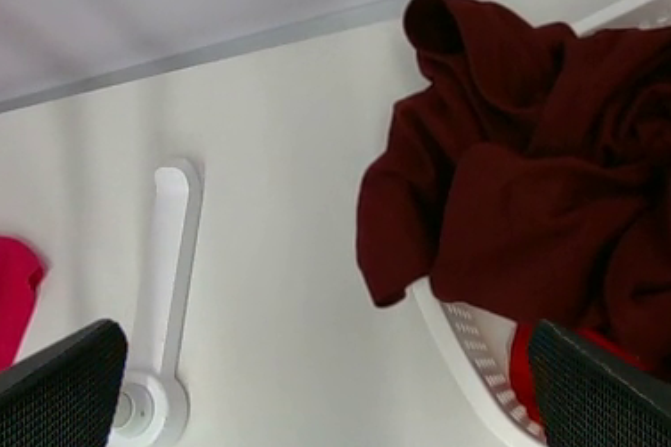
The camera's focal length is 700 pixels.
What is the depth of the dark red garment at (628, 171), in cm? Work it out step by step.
Real size ~ 15.3 cm
Edge pixels: (588, 327), (666, 29)
Apparent size = sqrt((666 - 588)**2 + (327 - 29)**2) = 308 px
Depth = focal length * real size / apparent size = 700 * 15.3 / 308 = 34.8 cm
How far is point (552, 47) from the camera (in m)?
0.399
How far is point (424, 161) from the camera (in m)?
0.404
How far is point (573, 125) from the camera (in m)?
0.354
